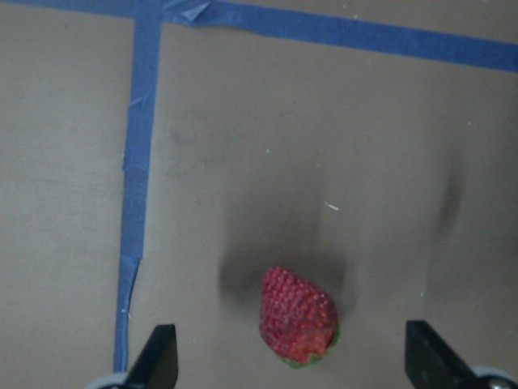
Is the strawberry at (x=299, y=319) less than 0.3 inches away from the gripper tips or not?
no
